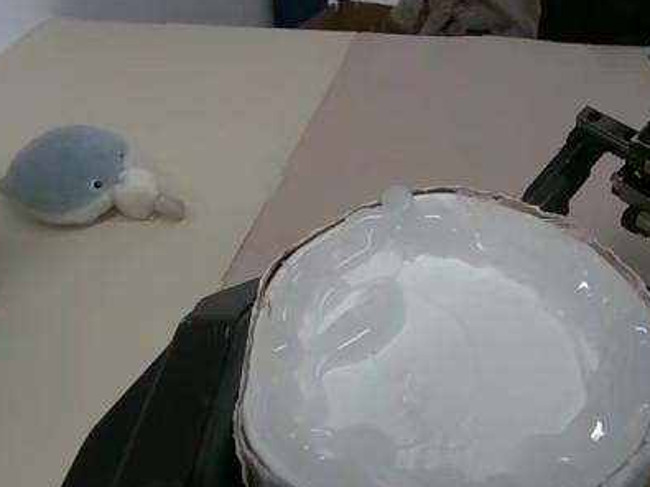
<question>I want to know how far pixel <558, 445> is from the camera.</question>
<answer>Approximately 2.4 inches.</answer>
<question>dist pixel <558, 445> to pixel <12, 323>?</question>
<answer>Approximately 15.5 inches.</answer>
<question>Say the depth of pixel <336, 463>.</question>
<answer>Approximately 2.5 inches.</answer>
<question>What's the camera's distance to pixel <371, 425>?</question>
<answer>Approximately 2.6 inches.</answer>
